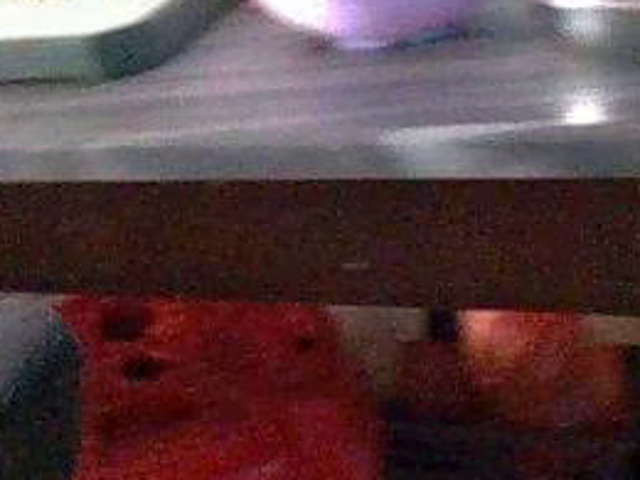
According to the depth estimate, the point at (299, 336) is 741 millimeters from the camera.
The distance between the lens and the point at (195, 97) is 435 millimeters.
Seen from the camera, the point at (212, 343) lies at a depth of 751 millimeters.
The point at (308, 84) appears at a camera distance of 426 millimeters.
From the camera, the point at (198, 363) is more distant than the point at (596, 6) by 360 millimeters.
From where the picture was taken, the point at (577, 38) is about 397 millimeters away.
